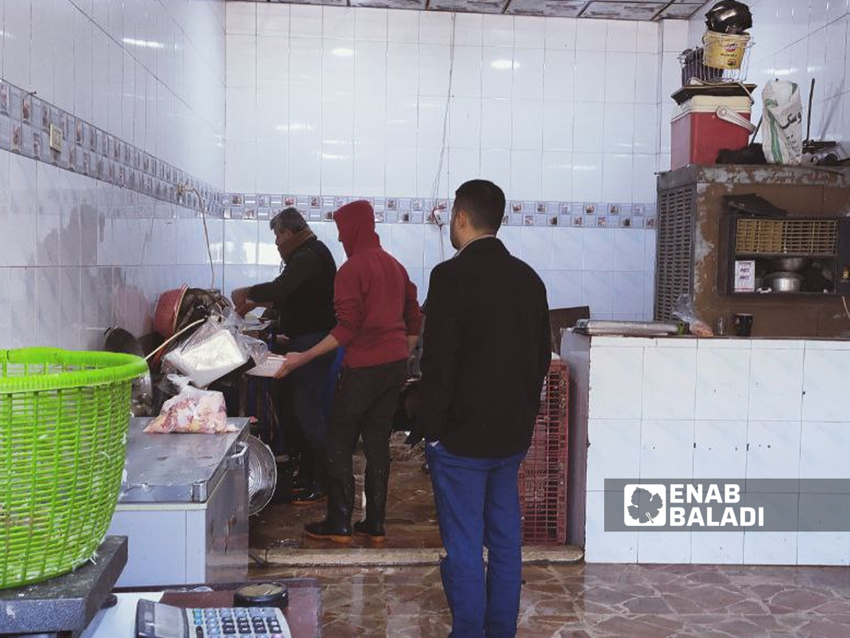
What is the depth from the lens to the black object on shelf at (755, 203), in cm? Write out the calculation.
Edges: (724, 204), (786, 210)
True size parallel to the image plane ≈ 30.7 cm
Size in pixels = √((786 − 724)² + (210 − 204)²) = 62 px
Focal length ≈ 890 px
Depth = focal length × true size / size in pixels = 890 × 30.7 / 62 = 440.7 cm
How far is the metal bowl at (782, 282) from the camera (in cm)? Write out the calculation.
Edges: (766, 282), (802, 282)
True size parallel to the image plane ≈ 17.7 cm
Size in pixels = 802 − 766 = 36 px
Depth = focal length × true size / size in pixels = 890 × 17.7 / 36 = 437.6 cm
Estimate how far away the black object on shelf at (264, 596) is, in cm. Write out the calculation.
Edges: (234, 594), (288, 595)
True size parallel to the image plane ≈ 9.3 cm
Size in pixels = √((288 − 234)² + (595 − 594)²) = 54 px
Depth = focal length × true size / size in pixels = 890 × 9.3 / 54 = 153.3 cm
